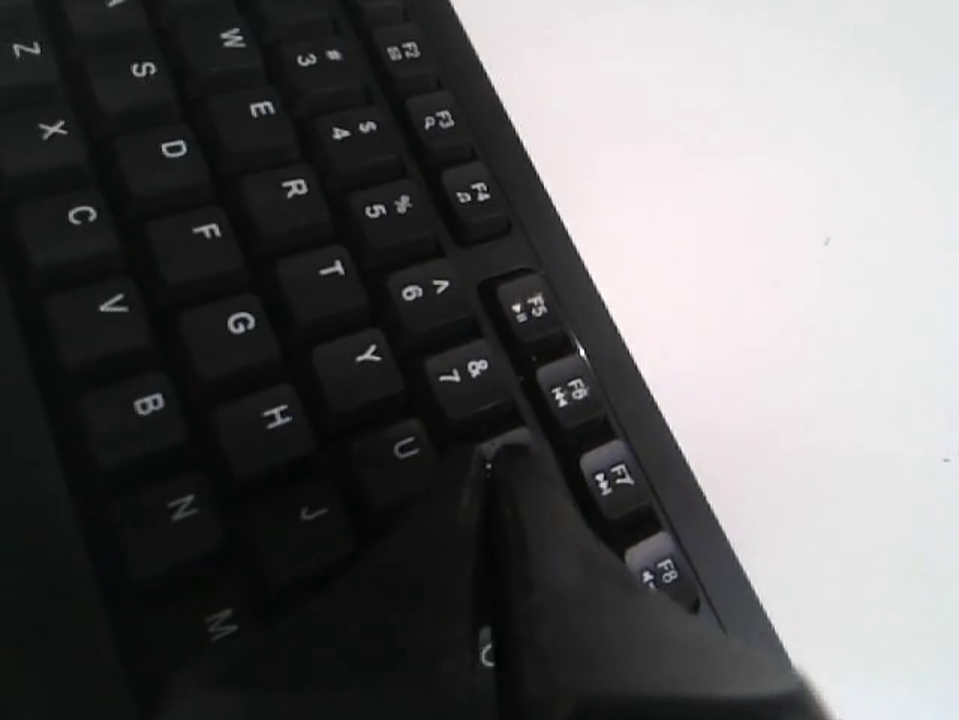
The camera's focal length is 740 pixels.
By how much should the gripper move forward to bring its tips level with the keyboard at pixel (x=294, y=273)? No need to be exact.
Approximately 4 centimeters
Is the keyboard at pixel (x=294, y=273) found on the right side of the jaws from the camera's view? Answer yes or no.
No
